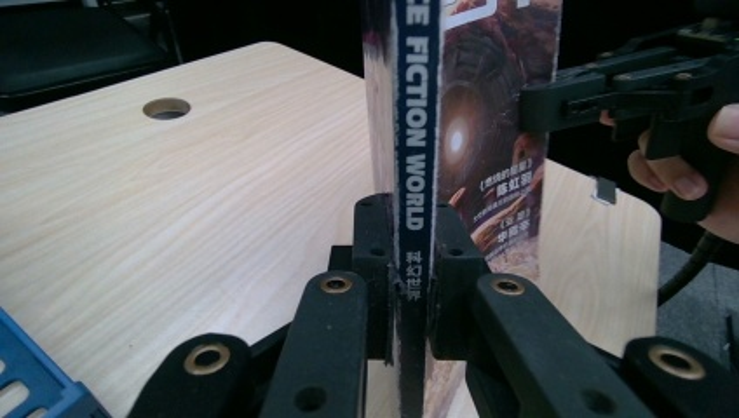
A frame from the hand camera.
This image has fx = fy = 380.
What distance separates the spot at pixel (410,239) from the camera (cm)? Approx. 7.4 cm.
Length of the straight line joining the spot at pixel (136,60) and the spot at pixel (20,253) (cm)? Approx. 88.8 cm.
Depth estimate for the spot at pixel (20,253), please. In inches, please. Approx. 10.5 in.
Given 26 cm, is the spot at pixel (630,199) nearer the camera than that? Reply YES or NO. NO.
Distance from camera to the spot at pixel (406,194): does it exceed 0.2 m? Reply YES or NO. NO.
